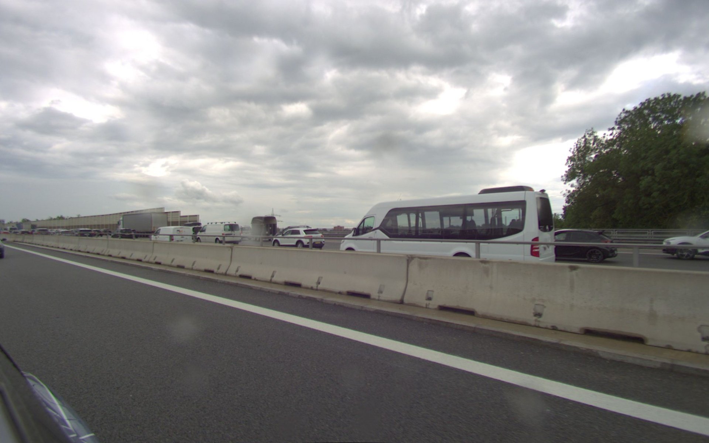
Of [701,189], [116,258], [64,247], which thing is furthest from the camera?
[701,189]

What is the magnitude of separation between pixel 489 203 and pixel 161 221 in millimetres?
59380

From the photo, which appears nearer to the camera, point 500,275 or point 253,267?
point 500,275

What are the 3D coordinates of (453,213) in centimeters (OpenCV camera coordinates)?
(407, -27, 1436)

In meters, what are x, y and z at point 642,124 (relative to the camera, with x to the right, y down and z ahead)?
(34.55, -10.95, 43.34)

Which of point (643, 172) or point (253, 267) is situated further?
point (643, 172)

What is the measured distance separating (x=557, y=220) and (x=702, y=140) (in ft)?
124

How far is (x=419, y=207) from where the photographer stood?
13487mm

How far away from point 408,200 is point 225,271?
7052 millimetres

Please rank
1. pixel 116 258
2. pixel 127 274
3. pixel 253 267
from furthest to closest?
1. pixel 116 258
2. pixel 127 274
3. pixel 253 267

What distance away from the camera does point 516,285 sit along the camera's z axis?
5203 millimetres

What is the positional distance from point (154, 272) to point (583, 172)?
5452 cm

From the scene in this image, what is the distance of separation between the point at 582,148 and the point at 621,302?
175 feet

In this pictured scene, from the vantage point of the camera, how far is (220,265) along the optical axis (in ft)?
35.1

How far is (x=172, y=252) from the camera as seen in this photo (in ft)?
43.4

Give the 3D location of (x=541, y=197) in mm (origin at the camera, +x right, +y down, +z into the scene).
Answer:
(5598, -639, 10694)

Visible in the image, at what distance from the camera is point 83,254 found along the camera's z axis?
2016 cm

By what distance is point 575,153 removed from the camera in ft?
173

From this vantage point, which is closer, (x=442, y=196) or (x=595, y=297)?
(x=595, y=297)

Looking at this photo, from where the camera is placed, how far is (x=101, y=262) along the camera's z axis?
16.2m

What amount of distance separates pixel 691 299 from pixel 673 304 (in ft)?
0.52

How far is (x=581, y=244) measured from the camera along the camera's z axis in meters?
5.97

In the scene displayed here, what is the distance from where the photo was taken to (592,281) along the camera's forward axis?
4.61 meters
